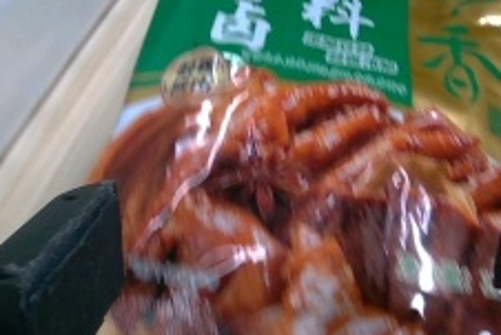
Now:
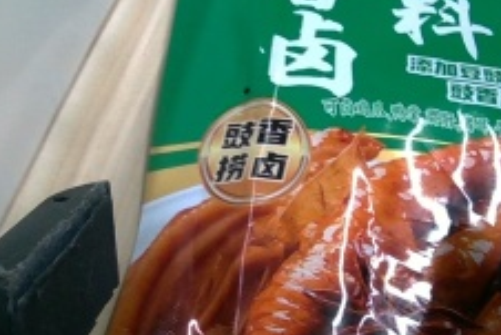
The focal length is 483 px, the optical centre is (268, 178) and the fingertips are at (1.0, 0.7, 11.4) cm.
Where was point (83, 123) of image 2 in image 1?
[92, 60]
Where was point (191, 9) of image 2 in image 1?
out of view
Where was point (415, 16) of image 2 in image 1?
[318, 9]
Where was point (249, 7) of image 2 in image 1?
out of view
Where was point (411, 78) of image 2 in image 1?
[304, 45]
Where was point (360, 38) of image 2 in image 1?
[275, 19]
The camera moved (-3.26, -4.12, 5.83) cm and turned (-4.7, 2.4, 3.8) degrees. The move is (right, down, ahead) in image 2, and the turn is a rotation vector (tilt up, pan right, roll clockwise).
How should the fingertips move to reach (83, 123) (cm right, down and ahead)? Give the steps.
Same point in image 1: (92, 60)
Lens distortion: small
Corrected for the turn = (92, 60) rotated by (4.7, -2.4, -3.8) degrees = (55, 28)
Parallax in y = 28 − 123 = -95 px
Pixels from centre = 28 − 178 = -150 px
Depth = (focal length × move down − pixels from centre × move ahead) ÷ parallax = (483 × (-4.12) − (-150) × 5.83) ÷ (-95) = (-1989.96 − (-874.5)) ÷ (-95) = -1115.46 ÷ (-95) = 11.7 cm
Right of the camera = (x − centre x) × depth ÷ focal length = (83 − 268) × 11.7 ÷ 483 = -4.5 cm
Down from the camera = (y − centre y) × depth ÷ focal length = (123 − 178) × 11.7 ÷ 483 = -1.3 cm
Offset = (right, down, depth) − fingertips = (-4.5, -1.3, 11.7) − (1.0, 0.7, 11.4) = (-5.5, -2.0, 0.3) cm
Between the fingers? no
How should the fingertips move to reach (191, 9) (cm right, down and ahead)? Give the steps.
Same point in image 1: out of view, so can't triangulate
Depth ≈ 12.9 cm
Right of the camera = (x − centre x) × depth ÷ focal length = (191 − 268) × 12.9 ÷ 483 = -2.1 cm
Down from the camera = (y − centre y) × depth ÷ focal length = (9 − 178) × 12.9 ÷ 483 = -4.5 cm
Offset = (right, down, depth) − fingertips = (-2.1, -4.5, 12.9) − (1.0, 0.7, 11.4) = (-3.1, -5.2, 1.5) cm
Between the fingers? no
